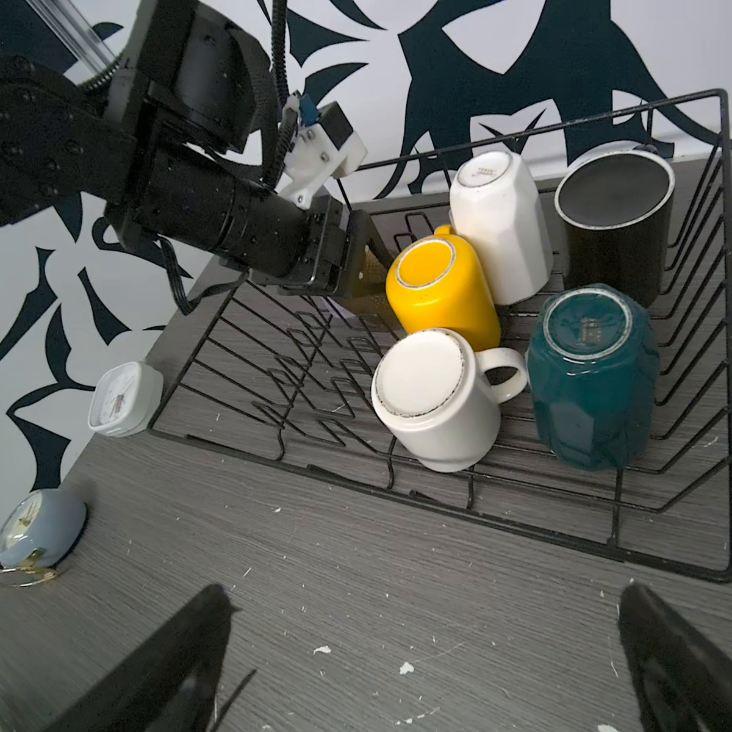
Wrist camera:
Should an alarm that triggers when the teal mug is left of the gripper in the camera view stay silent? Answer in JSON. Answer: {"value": "yes"}
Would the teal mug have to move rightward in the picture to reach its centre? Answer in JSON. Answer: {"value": "no"}
